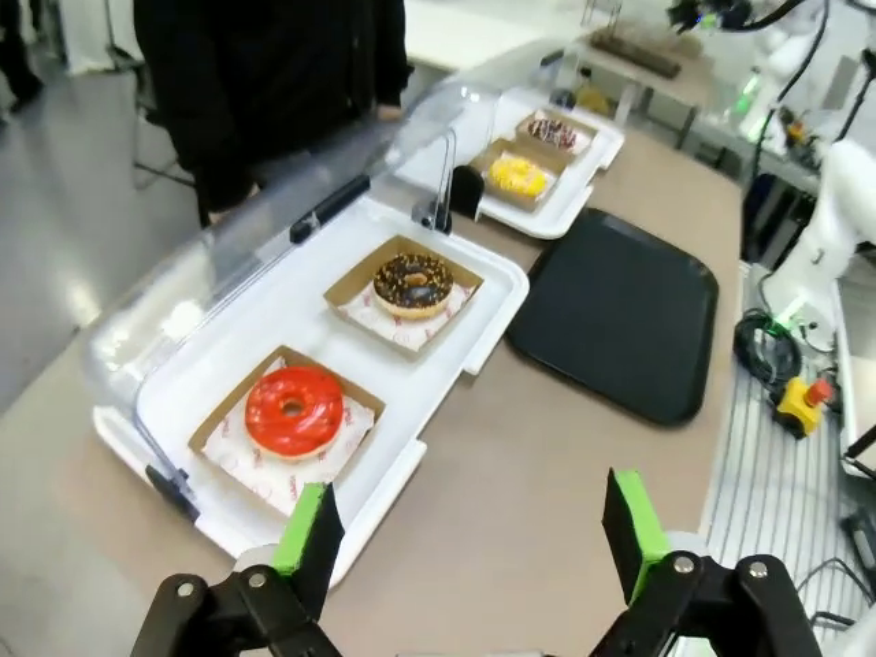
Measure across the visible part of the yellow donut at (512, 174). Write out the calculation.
Actual size ≈ 9.1 cm
Edges: (491, 168), (547, 182)
Apparent size = √((547 - 491)² + (182 - 168)²) = 58 px
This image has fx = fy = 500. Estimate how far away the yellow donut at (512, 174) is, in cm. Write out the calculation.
Distance = focal length × actual size / apparent size = 500 × 9.1 / 58 = 78.4 cm
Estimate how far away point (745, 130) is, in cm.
152.5
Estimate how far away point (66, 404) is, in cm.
44.4
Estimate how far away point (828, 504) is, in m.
0.62
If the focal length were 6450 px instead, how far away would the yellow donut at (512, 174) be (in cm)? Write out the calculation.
Distance = focal length × actual size / apparent size = 6450 × 9.1 / 58 = 1012.0 cm
